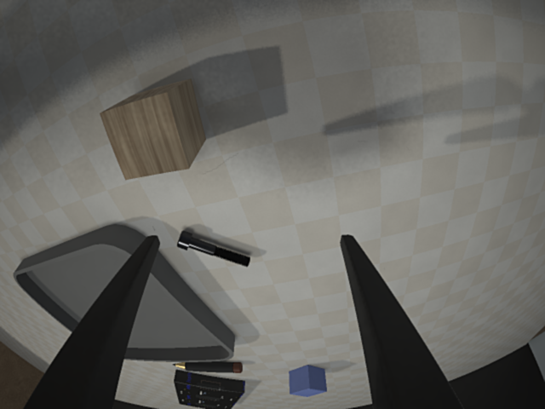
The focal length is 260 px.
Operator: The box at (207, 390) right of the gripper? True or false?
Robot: False.
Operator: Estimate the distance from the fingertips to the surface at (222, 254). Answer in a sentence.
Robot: Measured at the fingertips, my distance to the surface at (222, 254) is 8.2 centimetres.
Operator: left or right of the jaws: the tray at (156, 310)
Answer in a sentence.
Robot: Relative to the gripper, the tray at (156, 310) is on the left.
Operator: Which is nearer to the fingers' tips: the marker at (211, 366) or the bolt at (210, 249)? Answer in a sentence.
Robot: Given the marker at (211, 366) and the bolt at (210, 249), the closer one to the gripper is the bolt.
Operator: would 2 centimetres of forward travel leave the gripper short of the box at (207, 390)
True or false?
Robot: True.
